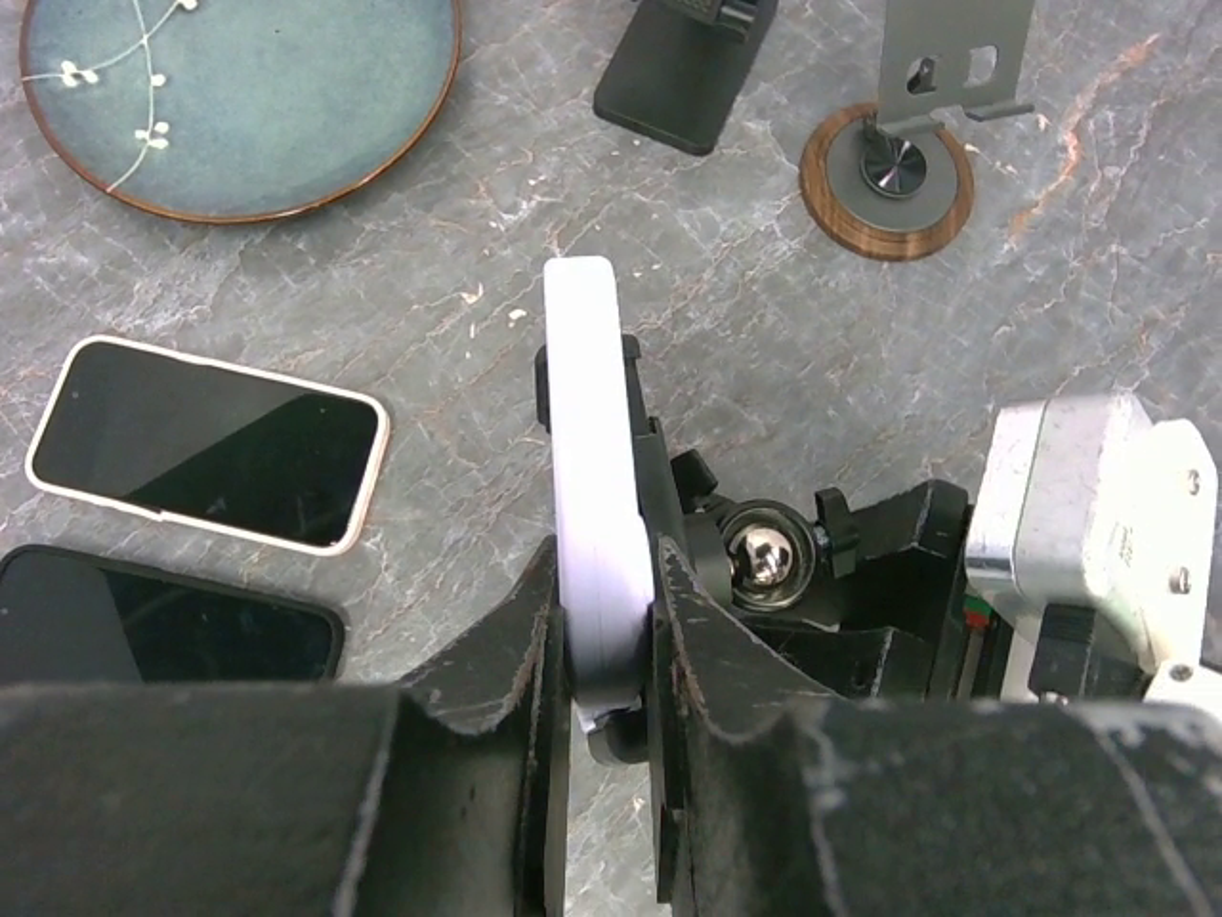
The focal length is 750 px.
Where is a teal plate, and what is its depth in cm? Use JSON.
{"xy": [239, 86], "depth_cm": 38.1}
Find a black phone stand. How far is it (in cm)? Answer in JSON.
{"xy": [684, 77], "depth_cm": 39.9}
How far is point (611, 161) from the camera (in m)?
0.394
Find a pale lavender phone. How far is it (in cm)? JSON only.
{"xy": [589, 461], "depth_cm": 11.3}
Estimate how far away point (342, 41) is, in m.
0.390
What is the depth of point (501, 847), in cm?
6.0
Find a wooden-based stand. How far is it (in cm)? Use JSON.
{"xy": [888, 176], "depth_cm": 38.6}
